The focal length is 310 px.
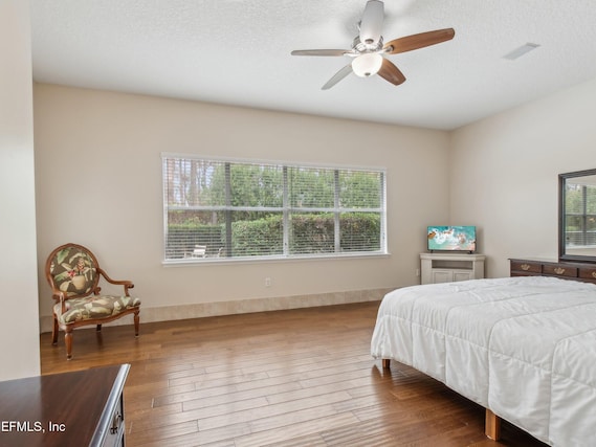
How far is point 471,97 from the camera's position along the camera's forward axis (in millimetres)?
4144

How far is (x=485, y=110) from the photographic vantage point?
4604 mm

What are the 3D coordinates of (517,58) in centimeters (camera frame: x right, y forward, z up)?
(214, 317, 162)

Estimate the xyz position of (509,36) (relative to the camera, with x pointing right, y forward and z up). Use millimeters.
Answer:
(1803, 2774, 1603)

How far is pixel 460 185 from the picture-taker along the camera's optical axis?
5.41m

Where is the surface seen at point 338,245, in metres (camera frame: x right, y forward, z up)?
(0.62, 4.88, -0.34)

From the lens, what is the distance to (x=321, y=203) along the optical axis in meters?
4.77

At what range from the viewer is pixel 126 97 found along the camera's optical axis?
3.76 meters

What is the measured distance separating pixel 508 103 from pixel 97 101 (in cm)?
524

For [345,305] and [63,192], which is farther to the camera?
[345,305]

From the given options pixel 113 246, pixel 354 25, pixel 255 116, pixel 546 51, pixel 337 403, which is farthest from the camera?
pixel 255 116

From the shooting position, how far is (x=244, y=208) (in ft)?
14.1

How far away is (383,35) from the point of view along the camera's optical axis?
2750 mm

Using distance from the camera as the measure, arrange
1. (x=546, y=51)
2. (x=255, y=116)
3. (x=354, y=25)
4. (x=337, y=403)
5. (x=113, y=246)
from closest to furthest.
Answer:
(x=337, y=403), (x=354, y=25), (x=546, y=51), (x=113, y=246), (x=255, y=116)

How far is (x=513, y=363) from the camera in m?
1.68

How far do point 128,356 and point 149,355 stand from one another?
0.59 ft

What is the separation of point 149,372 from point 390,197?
4.13 m

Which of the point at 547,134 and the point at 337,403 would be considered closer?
the point at 337,403

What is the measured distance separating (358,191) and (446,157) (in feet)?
6.11

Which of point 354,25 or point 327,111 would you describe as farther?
point 327,111

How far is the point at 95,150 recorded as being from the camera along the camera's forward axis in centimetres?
363

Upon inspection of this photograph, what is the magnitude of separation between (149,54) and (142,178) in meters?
1.47

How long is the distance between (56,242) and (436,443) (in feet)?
13.2
